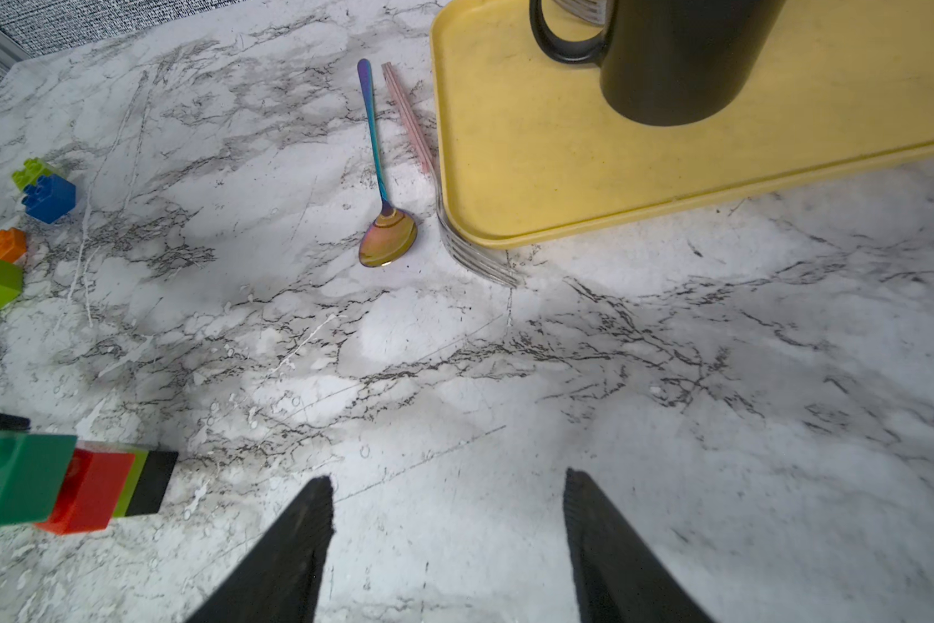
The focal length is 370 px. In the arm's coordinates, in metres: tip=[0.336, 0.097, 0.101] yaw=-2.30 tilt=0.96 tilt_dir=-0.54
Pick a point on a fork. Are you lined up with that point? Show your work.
Fork: at (576, 0)
Spot straight below the gripper: (498, 497)
Gap right in the image ≈ 0.078 m
Gap up in the image ≈ 0.297 m
Image right, in the arm's axes = (cos(yaw), sin(yaw)) = (cos(-2.30), sin(-2.30)) = (-0.666, -0.746)
Image up, in the arm's axes = (-sin(yaw), cos(yaw)) = (0.746, -0.666)
Move = gap right × image right + gap up × image up = 0.078 × (-0.666, -0.746) + 0.297 × (0.746, -0.666) = (0.170, -0.256) m
New position = tip + move = (0.336, 0.097) + (0.170, -0.256) = (0.506, -0.159) m
Length of the move = √(0.170² + (-0.256)²) = 0.307 m
Lined up (within 0.02 m)? 0.307 ≥ 0.02, so no
